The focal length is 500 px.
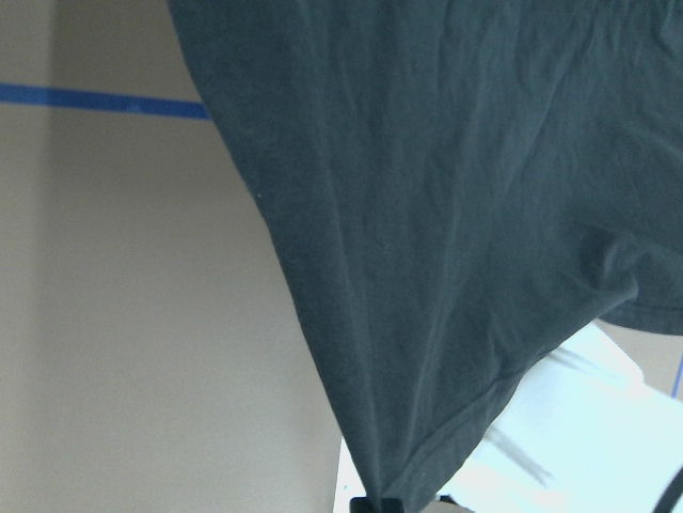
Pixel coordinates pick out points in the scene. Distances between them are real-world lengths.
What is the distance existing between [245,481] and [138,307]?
16.1 cm

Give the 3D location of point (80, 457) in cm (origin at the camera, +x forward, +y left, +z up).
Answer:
(32.4, 17.1, -13.0)

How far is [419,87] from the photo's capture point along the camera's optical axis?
0.947ft

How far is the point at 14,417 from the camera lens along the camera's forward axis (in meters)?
0.301

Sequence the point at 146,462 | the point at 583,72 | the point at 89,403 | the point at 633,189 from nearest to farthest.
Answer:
the point at 89,403
the point at 146,462
the point at 583,72
the point at 633,189

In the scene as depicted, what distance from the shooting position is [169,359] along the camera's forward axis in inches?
13.10

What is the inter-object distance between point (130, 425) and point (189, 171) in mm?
174

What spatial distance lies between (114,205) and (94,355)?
95 mm

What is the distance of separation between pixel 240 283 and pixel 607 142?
30.4cm

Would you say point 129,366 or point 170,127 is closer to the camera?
point 170,127

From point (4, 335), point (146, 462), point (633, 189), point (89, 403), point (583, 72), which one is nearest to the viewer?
point (4, 335)

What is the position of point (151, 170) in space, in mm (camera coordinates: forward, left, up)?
(304, 117, 54)

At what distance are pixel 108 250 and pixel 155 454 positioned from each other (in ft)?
0.481

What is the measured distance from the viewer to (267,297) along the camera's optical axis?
35.3cm

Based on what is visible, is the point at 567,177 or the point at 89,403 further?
the point at 567,177

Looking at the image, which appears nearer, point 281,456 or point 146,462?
point 146,462

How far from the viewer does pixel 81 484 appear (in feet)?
1.077

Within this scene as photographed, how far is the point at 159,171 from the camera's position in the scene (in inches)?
12.06

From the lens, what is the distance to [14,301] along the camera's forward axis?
0.940 feet

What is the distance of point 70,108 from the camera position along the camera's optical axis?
0.277 m

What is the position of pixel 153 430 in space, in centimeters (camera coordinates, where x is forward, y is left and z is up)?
(33.9, 12.9, -11.7)

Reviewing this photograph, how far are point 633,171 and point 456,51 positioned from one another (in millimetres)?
198

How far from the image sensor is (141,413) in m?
0.333
